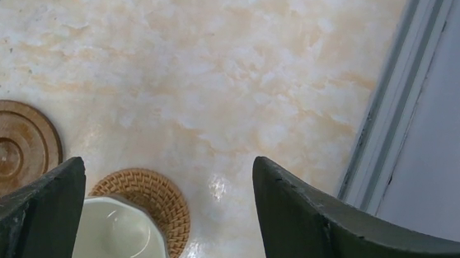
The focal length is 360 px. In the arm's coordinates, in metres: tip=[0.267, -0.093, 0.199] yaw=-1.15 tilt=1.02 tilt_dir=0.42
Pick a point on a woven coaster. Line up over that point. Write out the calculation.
Woven coaster: pixel (145, 188)
Spot straight below the gripper: (169, 169)
Error right in the picture ≈ -0.022 m
Error up in the picture ≈ -0.017 m
Picture right, in the arm's axes = (cos(yaw), sin(yaw)) = (cos(-1.15), sin(-1.15)) = (0.408, -0.913)
Picture up, in the arm's axes = (-sin(yaw), cos(yaw)) = (0.913, 0.408)
Move = error right × picture right + error up × picture up = -0.022 × (0.408, -0.913) + (-0.017) × (0.913, 0.408) = (-0.024, 0.013) m
New position = tip + move = (0.267, -0.093) + (-0.024, 0.013) = (0.243, -0.080) m
Distance to move = √((-0.024)² + 0.013²) = 0.027 m
Lined up before moving (within 0.02 m)? 0.027 ≥ 0.02, so no
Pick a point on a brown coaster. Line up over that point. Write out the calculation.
Brown coaster: pixel (2, 147)
Spot straight below the gripper: (169, 169)
Error right in the picture ≈ -0.156 m
Error up in the picture ≈ 0.019 m
Picture right, in the arm's axes = (cos(yaw), sin(yaw)) = (cos(-1.15), sin(-1.15)) = (0.408, -0.913)
Picture up, in the arm's axes = (-sin(yaw), cos(yaw)) = (0.913, 0.408)
Move = error right × picture right + error up × picture up = -0.156 × (0.408, -0.913) + 0.019 × (0.913, 0.408) = (-0.046, 0.150) m
New position = tip + move = (0.267, -0.093) + (-0.046, 0.150) = (0.221, 0.057) m
Distance to move = √((-0.046)² + 0.150²) = 0.157 m
Lined up before moving (within 0.02 m)? 0.157 ≥ 0.02, so no
